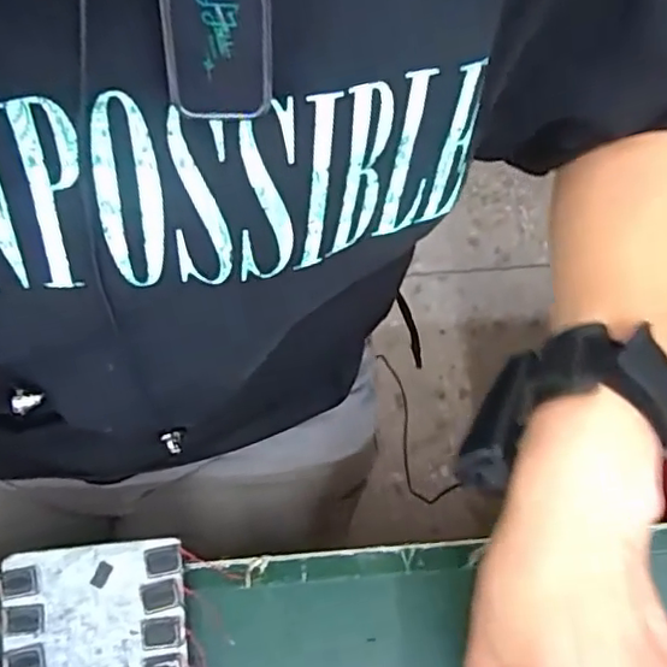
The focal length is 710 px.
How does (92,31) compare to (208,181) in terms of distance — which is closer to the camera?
(92,31)

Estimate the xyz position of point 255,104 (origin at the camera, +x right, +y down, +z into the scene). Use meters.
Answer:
(-0.021, -0.060, 0.209)

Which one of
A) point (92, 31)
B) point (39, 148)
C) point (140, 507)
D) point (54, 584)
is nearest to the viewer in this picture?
point (92, 31)

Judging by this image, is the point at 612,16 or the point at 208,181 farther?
the point at 612,16

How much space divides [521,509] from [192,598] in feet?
0.501

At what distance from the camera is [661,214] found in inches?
12.42

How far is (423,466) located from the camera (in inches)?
41.07

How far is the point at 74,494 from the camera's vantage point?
453mm

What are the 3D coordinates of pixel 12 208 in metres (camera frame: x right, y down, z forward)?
(-0.097, -0.035, 0.228)

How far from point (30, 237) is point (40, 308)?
27 millimetres

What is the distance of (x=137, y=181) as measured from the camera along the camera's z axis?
0.227 metres

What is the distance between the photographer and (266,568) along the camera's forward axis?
317 millimetres

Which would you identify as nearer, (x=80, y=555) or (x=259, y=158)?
(x=259, y=158)

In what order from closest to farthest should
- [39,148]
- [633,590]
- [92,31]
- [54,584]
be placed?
1. [92,31]
2. [39,148]
3. [633,590]
4. [54,584]

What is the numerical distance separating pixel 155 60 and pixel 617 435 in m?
0.199

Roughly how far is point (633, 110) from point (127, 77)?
0.186 m

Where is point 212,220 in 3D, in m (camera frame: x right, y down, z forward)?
(-0.038, -0.033, 0.235)

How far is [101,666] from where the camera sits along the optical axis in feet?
0.960

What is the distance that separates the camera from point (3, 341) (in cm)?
26.4

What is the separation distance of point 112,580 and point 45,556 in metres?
0.033

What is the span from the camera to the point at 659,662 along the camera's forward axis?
0.230 meters

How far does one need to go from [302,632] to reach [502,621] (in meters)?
0.103

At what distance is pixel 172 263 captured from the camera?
24.3cm
